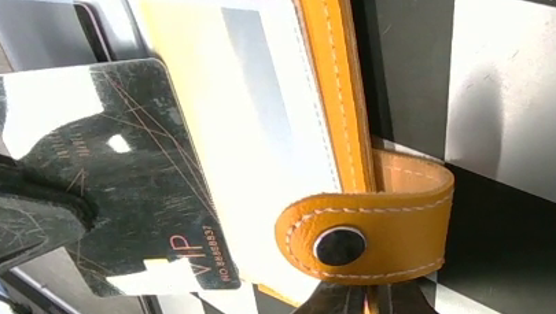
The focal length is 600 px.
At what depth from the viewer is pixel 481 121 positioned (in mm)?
107

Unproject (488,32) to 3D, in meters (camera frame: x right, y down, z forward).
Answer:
(0.036, -0.021, 0.098)

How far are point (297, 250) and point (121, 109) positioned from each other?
0.079m

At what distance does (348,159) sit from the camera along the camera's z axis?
0.421 feet

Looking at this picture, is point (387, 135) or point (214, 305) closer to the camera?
point (387, 135)

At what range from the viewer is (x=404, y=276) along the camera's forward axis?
116 millimetres

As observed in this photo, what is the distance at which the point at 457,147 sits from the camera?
0.114 meters

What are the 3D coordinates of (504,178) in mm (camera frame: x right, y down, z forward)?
(44, 4, 109)

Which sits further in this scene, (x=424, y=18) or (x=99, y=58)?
(x=99, y=58)

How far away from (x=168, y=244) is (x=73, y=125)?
0.151 ft

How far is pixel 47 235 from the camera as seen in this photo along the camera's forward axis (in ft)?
0.639

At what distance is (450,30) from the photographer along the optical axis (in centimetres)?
10.3

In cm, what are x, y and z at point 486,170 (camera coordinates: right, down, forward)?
(4.1, 0.3, 11.1)

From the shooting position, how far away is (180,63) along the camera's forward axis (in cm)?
15.4

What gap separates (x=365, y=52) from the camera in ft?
0.393

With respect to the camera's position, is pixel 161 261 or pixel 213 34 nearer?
pixel 213 34

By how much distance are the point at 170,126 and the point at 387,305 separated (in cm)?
8.8

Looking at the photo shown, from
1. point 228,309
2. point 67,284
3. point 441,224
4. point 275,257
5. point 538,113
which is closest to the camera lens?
point 538,113

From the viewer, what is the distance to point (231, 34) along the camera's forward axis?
13.4 cm

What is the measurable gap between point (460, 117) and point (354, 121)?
2.2 centimetres

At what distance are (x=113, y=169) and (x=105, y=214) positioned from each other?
0.019m

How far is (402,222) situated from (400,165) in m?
0.015

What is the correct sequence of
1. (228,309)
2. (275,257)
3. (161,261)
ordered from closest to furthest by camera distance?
1. (275,257)
2. (161,261)
3. (228,309)
